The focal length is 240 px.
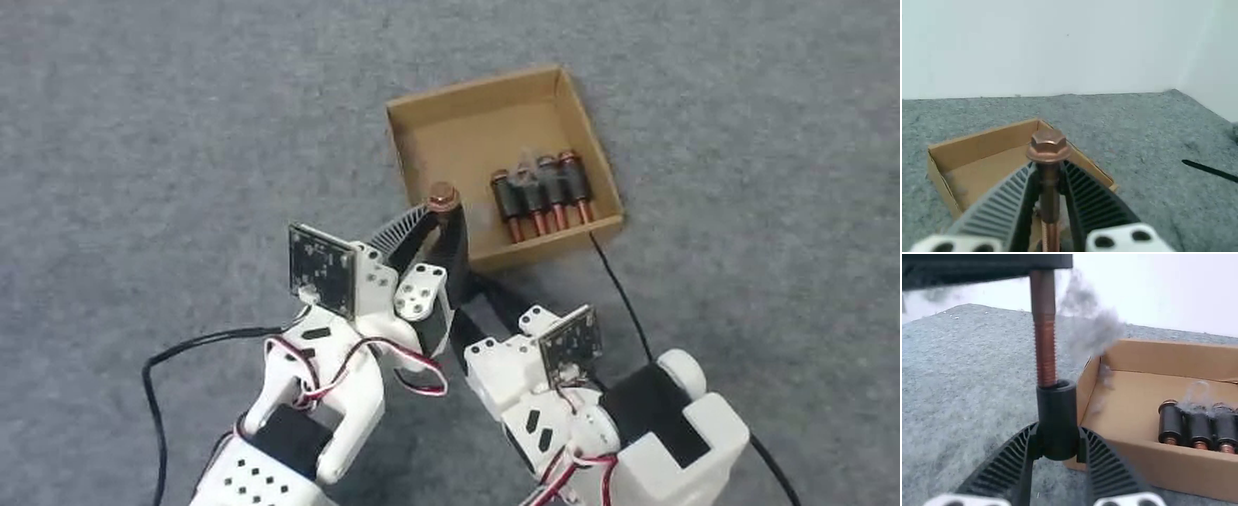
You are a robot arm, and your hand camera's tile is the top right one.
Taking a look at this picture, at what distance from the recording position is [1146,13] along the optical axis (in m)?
0.51

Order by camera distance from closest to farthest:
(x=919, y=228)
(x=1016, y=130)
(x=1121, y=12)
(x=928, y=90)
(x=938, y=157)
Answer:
(x=919, y=228) < (x=938, y=157) < (x=1016, y=130) < (x=928, y=90) < (x=1121, y=12)

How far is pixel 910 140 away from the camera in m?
0.30

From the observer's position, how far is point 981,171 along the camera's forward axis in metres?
0.28

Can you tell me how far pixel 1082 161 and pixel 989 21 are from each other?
26.5cm

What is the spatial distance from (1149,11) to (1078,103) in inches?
10.03

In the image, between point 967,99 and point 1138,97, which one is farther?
point 1138,97

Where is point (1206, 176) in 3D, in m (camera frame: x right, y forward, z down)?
(0.207, 0.357, 0.073)

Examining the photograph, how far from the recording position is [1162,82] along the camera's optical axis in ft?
2.20

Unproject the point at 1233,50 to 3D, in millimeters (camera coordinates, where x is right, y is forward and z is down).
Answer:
(383, 549, -179)

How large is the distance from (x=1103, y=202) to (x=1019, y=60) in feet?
1.30

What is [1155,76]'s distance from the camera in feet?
2.10

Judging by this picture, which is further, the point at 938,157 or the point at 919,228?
the point at 938,157

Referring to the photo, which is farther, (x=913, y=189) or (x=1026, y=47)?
(x=1026, y=47)

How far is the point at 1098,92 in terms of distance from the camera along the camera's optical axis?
57.6 cm

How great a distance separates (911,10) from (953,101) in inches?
5.37

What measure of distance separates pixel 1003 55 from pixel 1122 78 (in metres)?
0.30

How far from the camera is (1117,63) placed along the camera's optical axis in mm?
549

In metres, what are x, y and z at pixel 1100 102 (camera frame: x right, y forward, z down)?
(0.065, 0.488, -0.051)

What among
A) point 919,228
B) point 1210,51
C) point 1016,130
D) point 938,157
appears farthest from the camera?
point 1210,51

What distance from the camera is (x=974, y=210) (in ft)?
0.28

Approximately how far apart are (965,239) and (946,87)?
0.39 metres

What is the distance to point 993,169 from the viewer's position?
0.929 feet
